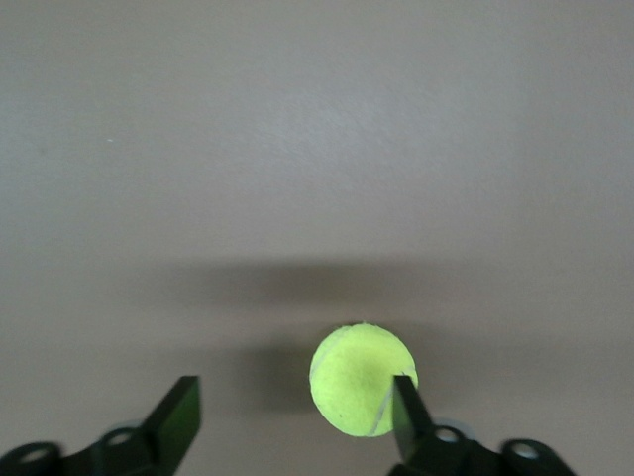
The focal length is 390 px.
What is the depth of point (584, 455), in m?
0.258
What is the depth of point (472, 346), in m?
0.250
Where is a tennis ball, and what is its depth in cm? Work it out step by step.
Position in the image: (358, 361)
Endpoints: (333, 425), (388, 332)
Span in the image = √((388 − 333)² + (425 − 332)²) = 108 px
True span ≈ 5.9 cm
Depth = focal length × true span / span in the image = 390 × 5.9 / 108 = 21.3 cm
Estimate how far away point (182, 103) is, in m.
0.232
